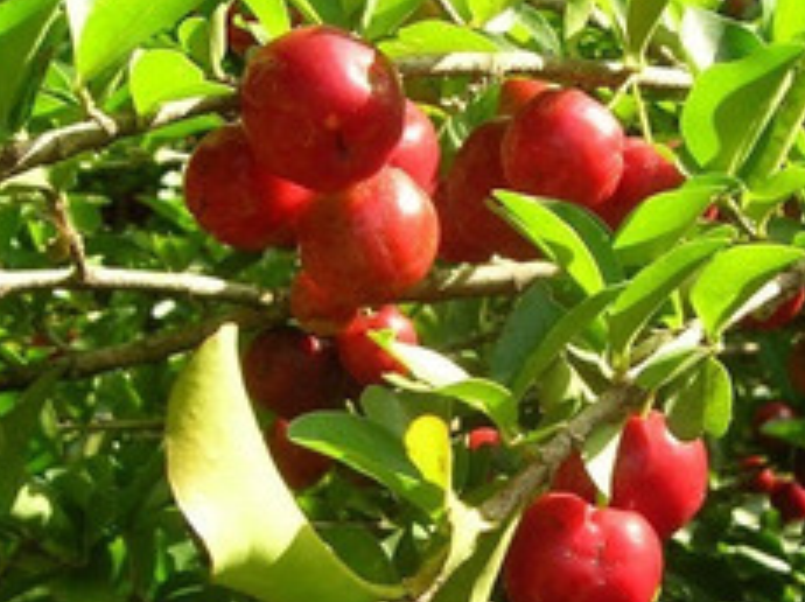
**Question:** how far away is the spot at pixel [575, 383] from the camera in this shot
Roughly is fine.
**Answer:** The distance from the camera to the spot at pixel [575, 383] is 410 millimetres.

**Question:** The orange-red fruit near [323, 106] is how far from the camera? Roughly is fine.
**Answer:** Along the camera's viewing axis, the orange-red fruit near [323, 106] is 380 millimetres out.

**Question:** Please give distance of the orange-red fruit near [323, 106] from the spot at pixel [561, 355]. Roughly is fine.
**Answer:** The 3D distance between the orange-red fruit near [323, 106] and the spot at pixel [561, 355] comes to 52 millimetres.

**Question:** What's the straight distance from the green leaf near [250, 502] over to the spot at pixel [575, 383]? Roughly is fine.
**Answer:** The distance of the green leaf near [250, 502] from the spot at pixel [575, 383] is about 83 millimetres.

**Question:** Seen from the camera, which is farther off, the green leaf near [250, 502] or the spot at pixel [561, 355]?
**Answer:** Out of the green leaf near [250, 502] and the spot at pixel [561, 355], the one further from the camera is the spot at pixel [561, 355].

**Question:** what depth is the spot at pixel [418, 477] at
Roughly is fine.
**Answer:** The spot at pixel [418, 477] lies at roughly 370 millimetres from the camera.

